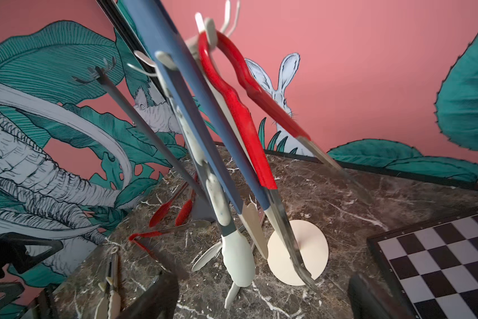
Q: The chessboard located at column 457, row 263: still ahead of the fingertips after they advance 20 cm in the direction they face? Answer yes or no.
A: no
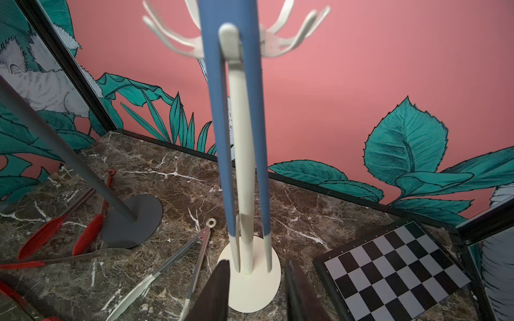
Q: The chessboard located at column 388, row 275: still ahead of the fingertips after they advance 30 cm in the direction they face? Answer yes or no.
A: no
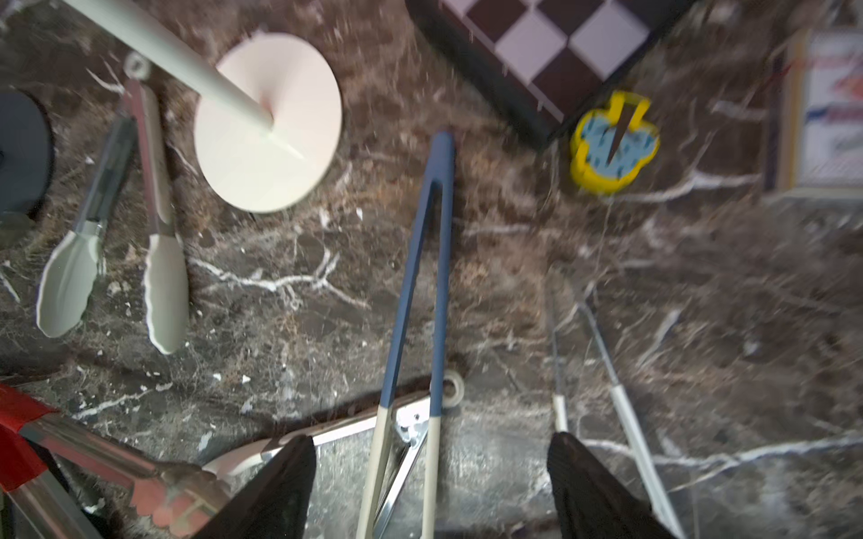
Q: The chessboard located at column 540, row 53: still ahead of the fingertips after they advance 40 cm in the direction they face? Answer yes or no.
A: no
